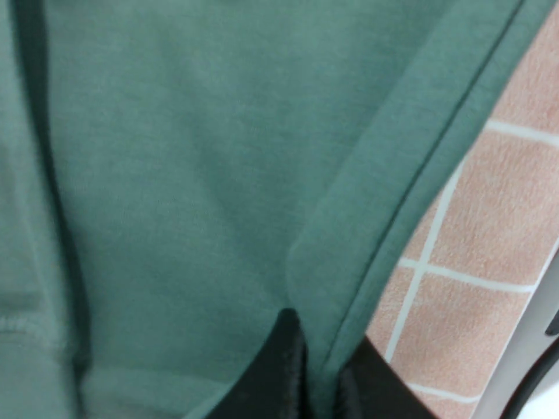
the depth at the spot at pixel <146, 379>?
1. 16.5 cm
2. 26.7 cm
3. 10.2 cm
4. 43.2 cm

1. 16.5 cm

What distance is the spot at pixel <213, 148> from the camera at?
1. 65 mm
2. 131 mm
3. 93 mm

2. 131 mm

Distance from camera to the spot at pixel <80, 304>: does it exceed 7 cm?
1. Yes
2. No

1. Yes

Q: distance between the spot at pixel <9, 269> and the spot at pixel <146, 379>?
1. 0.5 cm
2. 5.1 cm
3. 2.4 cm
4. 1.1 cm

2. 5.1 cm

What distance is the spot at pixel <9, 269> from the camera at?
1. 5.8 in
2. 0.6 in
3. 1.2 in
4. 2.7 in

1. 5.8 in

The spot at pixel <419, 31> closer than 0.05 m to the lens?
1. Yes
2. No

2. No

